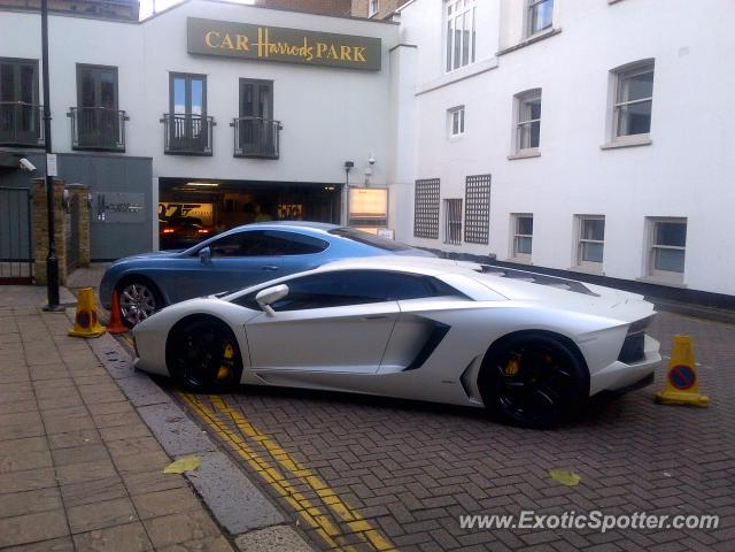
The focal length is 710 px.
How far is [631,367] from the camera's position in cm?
535

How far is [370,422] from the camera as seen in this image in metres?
5.64

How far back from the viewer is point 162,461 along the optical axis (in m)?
4.70

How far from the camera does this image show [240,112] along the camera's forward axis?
2338 centimetres

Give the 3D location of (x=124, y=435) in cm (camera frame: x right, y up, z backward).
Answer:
(-179, -117, -522)

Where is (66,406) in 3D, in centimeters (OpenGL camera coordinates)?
(-251, -109, -591)

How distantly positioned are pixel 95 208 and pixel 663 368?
717 inches

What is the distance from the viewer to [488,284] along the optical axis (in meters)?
5.88

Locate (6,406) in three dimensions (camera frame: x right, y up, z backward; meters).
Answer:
(-3.00, -1.08, -5.89)

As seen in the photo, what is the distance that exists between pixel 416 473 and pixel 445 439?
2.28 ft

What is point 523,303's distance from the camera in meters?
5.55

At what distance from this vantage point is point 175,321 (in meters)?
6.46

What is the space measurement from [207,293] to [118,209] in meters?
13.6

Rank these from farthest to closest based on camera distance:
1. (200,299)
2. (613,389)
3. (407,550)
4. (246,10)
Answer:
(246,10)
(200,299)
(613,389)
(407,550)

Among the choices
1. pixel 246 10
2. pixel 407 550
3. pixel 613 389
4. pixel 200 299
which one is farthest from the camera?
pixel 246 10

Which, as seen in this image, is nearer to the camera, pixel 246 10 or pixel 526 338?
pixel 526 338

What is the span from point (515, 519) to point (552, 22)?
15399mm

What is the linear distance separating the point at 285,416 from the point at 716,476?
318 centimetres

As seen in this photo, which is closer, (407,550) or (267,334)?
(407,550)

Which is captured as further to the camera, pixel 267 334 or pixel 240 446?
pixel 267 334

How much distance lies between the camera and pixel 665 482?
4508mm

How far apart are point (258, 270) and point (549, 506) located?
5.98 metres

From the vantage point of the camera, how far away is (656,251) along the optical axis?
555 inches
